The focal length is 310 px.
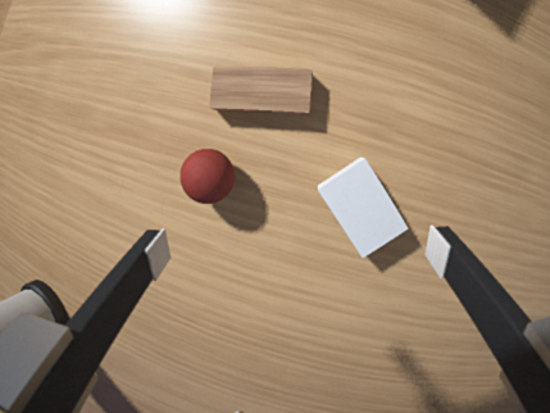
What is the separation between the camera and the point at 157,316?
0.29 meters

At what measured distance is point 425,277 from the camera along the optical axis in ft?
0.79

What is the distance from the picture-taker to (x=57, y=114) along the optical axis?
0.887 feet

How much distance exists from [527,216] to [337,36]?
23.7cm

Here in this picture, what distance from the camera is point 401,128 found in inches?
8.75

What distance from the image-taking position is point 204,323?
0.28 m

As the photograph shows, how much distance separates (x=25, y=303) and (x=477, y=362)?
51.3cm

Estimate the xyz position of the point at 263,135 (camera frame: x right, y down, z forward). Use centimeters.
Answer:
(-0.9, -5.7, 24.0)

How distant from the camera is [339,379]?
0.900ft

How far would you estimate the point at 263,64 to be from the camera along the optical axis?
0.752 ft

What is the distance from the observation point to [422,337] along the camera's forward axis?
0.25m

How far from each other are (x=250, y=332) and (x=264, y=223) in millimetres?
110

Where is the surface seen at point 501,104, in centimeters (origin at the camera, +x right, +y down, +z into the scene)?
(19.6, -8.2, 20.3)

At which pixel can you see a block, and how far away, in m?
[362, 207], 0.215 m

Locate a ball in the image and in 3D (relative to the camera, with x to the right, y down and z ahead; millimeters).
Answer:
(207, 176), at (-48, -20, 211)
